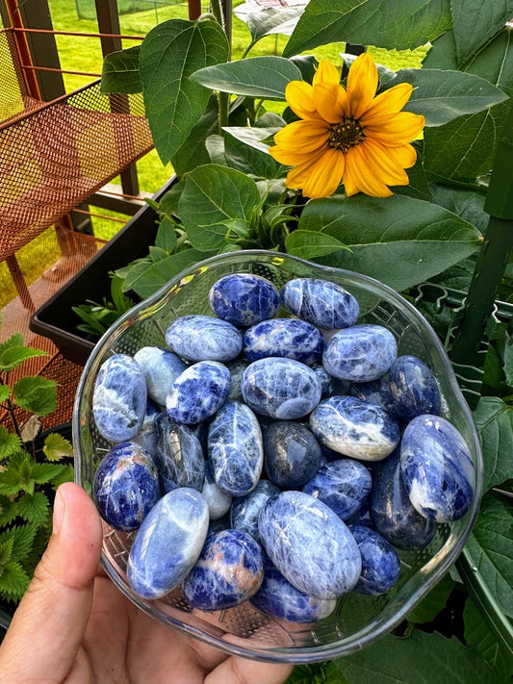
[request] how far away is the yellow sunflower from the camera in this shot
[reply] Approx. 38 centimeters
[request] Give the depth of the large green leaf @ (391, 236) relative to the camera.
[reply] Approx. 39 centimeters
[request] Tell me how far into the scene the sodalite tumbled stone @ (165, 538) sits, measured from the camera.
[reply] Approx. 29 centimeters
